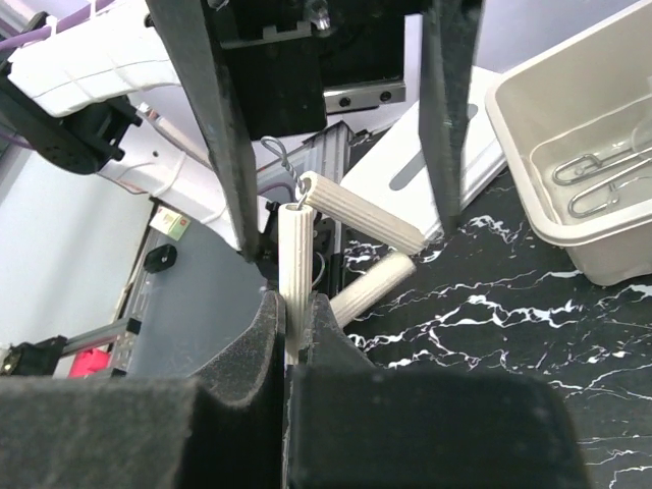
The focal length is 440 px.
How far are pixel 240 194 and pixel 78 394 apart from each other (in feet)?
0.446

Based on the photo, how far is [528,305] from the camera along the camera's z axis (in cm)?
46.7

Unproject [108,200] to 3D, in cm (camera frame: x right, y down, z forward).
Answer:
(-126.0, -25.6, 253.7)

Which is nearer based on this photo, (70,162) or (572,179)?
(70,162)

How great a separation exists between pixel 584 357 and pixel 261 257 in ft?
1.222

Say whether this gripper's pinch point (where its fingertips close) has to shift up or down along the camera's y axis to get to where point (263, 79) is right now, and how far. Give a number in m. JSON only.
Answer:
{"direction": "up", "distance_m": 0.091}

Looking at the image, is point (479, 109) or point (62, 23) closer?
point (62, 23)

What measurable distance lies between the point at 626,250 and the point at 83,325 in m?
2.434

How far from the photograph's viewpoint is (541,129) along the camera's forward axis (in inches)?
19.29

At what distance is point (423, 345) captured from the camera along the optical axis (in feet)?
1.691

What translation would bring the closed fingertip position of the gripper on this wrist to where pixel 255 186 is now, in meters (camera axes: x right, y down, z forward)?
(-0.020, -0.042, 0.029)

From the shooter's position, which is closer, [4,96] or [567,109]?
[4,96]

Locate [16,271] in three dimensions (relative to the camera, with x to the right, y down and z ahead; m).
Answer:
(-1.464, 0.128, 2.057)

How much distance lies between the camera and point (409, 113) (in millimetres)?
712

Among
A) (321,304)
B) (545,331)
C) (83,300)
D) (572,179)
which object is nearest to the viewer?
(321,304)

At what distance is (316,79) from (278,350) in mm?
143

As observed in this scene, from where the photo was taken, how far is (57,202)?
2.292 metres

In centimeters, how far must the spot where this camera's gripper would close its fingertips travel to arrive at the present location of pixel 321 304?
2.5

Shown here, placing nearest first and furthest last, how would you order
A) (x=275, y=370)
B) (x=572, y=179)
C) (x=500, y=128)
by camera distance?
1. (x=275, y=370)
2. (x=500, y=128)
3. (x=572, y=179)

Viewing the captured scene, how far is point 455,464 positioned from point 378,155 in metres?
0.700

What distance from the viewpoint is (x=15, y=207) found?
6.979 ft

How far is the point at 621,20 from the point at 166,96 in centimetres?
68.4

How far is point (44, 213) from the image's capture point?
222.8cm

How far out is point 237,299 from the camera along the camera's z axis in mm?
772

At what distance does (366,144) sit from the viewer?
77.0 centimetres

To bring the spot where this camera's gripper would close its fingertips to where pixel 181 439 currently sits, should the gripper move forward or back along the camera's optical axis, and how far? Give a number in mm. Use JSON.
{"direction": "back", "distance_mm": 114}

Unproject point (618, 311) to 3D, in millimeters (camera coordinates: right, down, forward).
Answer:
(276, 63, 415)
